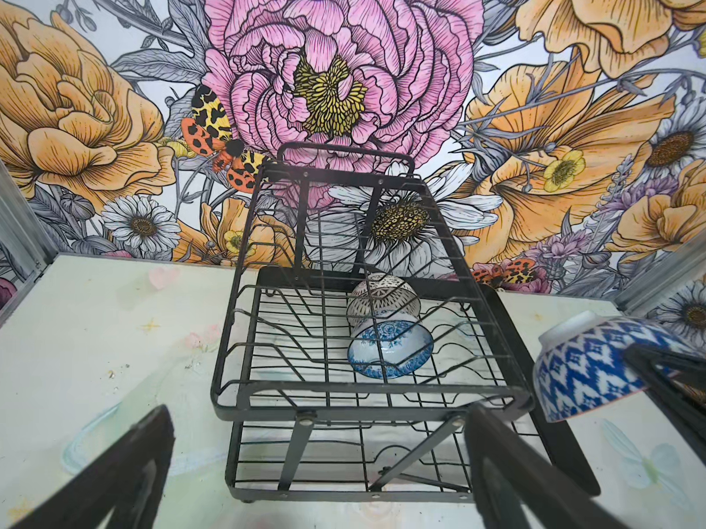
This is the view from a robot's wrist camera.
What is the true 3D distance from the surface at x=323, y=126 to the surface at x=80, y=298?
45.9 centimeters
Estimate the distance between the camera and the surface at x=323, y=126.
40.5 centimeters
From where the camera stands, is the surface at x=554, y=57 or the surface at x=340, y=27 closer?
The surface at x=340, y=27
which is deeper the surface at x=203, y=27 or the surface at x=603, y=461
The surface at x=603, y=461
Farther one, the surface at x=210, y=61 or the surface at x=80, y=298?
The surface at x=80, y=298
